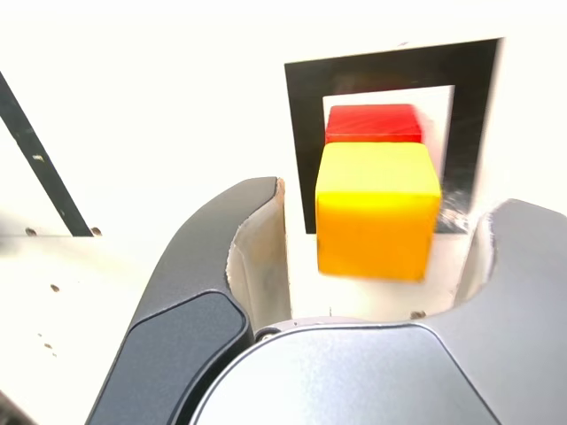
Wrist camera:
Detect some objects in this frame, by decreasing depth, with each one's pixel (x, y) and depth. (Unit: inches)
1. red cube: [370, 122], 6.1 in
2. yellow cube: [377, 204], 4.5 in

